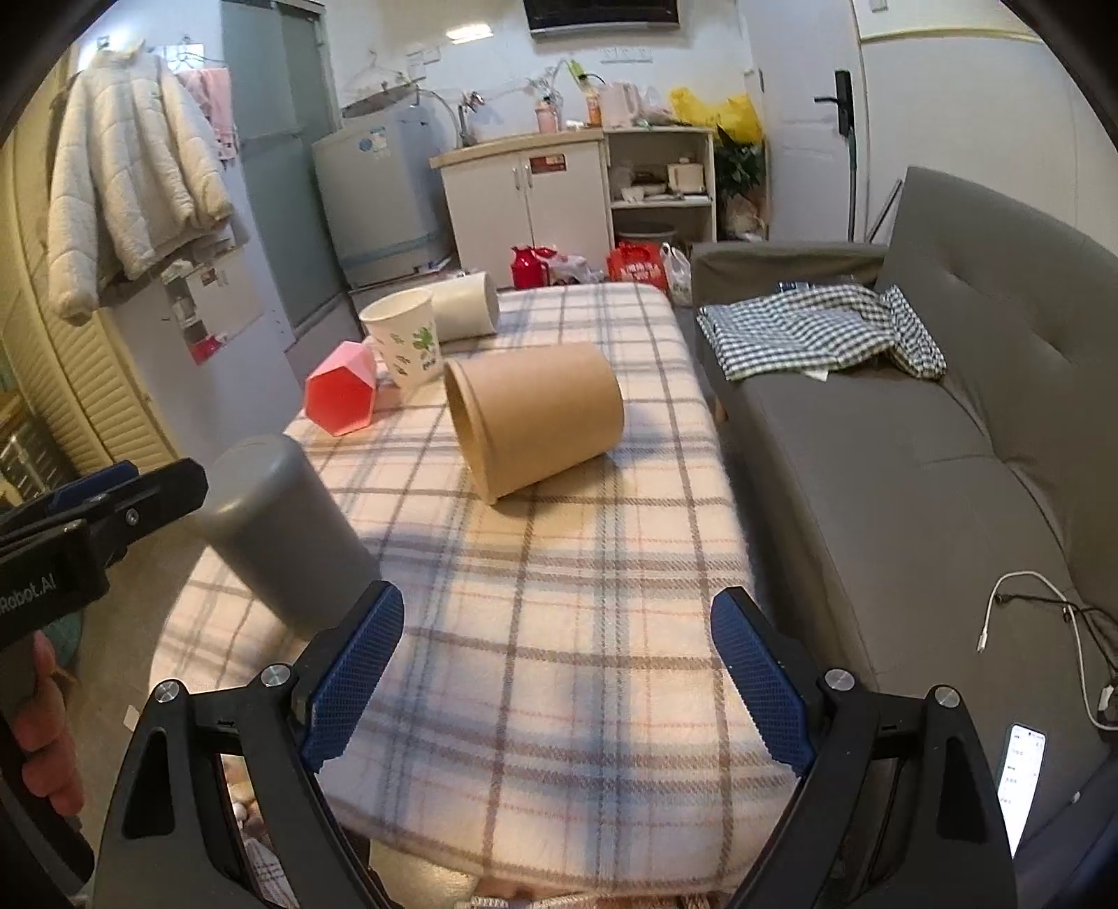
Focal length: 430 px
Prompt: If you stood opposite the camera facing the lens, which side is the pink hexagonal cup at (339, 399) on, right or left?
Response: Right.

Prompt: Which way does the pink hexagonal cup at (339, 399) slide in the picture if it's pulled away from the brown paper cup at (530, 414), left or right?
Response: Left.

Prompt: Would the brown paper cup at (530, 414) need a longer hook than the floral white cup at (397, 323) to pull it in to the camera?
Response: No.

Prompt: Under the convention that brightness falls off with distance from the lens in a depth image, which object shows up more dimly, the pink hexagonal cup at (339, 399) or the brown paper cup at (530, 414)?
Response: The pink hexagonal cup.

